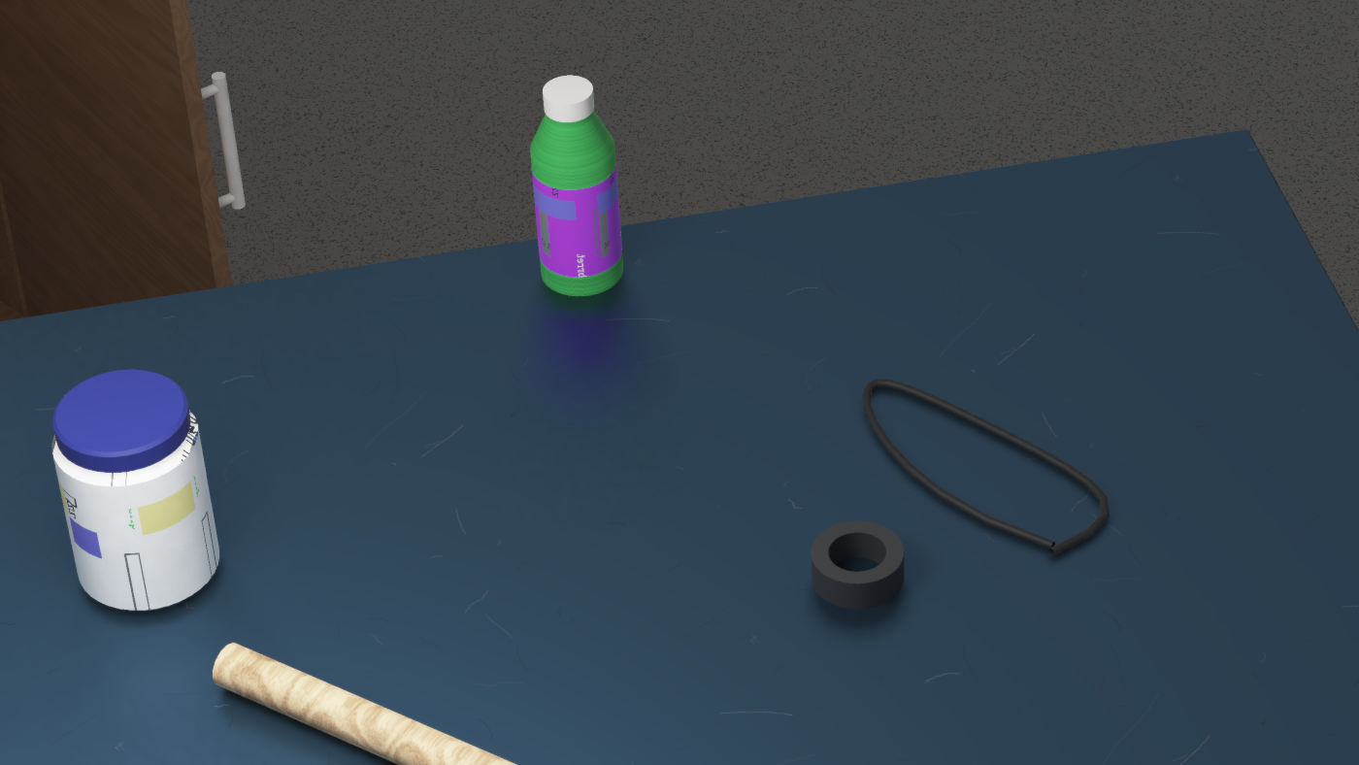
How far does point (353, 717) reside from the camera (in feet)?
6.183

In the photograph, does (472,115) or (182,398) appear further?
(472,115)

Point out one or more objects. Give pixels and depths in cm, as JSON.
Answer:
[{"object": "jar", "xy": [134, 490], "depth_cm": 192.7}]

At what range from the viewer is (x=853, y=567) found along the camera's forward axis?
199.1 cm

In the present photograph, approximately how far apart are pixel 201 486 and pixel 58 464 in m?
0.079

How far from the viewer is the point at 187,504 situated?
6.415 feet

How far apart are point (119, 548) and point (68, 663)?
0.070 meters

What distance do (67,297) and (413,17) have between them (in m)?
1.029

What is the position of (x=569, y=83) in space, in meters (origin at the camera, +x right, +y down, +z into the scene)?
(-0.066, -0.178, 2.129)

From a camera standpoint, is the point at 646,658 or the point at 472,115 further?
the point at 472,115

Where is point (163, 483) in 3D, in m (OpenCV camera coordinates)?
(-0.279, 0.055, 1.933)

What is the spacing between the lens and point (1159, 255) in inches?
86.43

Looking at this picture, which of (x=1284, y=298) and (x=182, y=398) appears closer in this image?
(x=182, y=398)

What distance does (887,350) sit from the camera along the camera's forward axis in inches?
84.12

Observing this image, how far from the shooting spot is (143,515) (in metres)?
1.939

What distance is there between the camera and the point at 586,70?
3.985 metres

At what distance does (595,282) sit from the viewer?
218.6 centimetres

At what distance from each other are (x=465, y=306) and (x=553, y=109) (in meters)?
0.147
